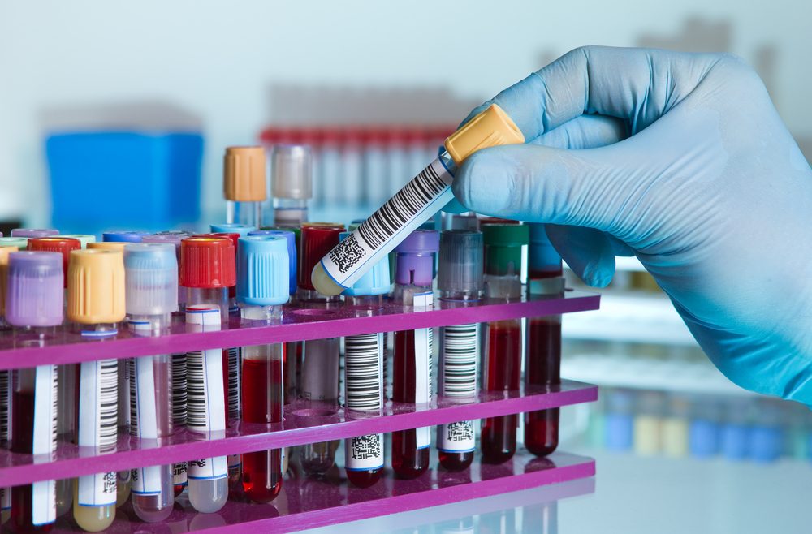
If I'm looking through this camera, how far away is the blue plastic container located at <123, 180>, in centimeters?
113.6 centimeters

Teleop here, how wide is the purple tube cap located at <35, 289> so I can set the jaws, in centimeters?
1.9 centimeters

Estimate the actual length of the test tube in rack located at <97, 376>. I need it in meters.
0.099 meters

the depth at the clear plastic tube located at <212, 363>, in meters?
0.513 meters

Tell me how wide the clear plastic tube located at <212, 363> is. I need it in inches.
0.5 inches

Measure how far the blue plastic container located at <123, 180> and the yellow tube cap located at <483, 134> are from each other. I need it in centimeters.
66.7 centimeters

